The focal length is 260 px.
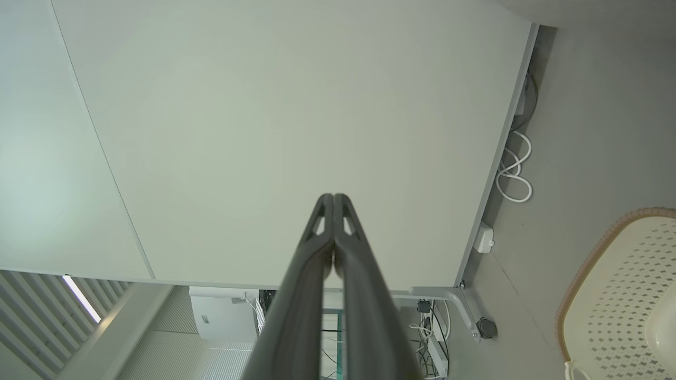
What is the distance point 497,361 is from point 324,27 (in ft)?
3.64

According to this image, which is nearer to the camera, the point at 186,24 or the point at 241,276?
the point at 186,24

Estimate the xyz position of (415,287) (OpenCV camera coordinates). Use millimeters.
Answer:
(308, 388, 989)

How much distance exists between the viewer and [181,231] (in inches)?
34.58

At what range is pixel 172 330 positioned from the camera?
265.9 centimetres

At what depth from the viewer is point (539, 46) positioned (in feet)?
2.13

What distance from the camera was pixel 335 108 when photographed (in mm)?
676

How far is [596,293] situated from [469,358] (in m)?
0.81

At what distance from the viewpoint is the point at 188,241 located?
89.9 cm

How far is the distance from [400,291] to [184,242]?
81.7 centimetres

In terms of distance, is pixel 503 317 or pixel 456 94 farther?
pixel 503 317

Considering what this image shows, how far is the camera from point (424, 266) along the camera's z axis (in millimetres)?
935

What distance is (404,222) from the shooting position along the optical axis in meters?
0.84

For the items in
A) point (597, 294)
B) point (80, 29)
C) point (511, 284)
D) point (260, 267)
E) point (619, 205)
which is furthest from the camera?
point (260, 267)

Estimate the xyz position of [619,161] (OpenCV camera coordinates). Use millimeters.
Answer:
(526, -49, 451)

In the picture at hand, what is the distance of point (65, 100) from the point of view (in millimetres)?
667

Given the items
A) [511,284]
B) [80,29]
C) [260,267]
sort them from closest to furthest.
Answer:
1. [80,29]
2. [511,284]
3. [260,267]

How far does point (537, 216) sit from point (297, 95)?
0.70m

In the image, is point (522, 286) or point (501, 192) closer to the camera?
point (522, 286)

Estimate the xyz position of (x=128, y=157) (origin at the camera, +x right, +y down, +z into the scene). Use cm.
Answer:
(-61.5, -9.0, 74.7)

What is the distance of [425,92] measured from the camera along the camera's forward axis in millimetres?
650

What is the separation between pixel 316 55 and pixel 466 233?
72.0cm

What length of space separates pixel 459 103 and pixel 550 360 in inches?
26.59
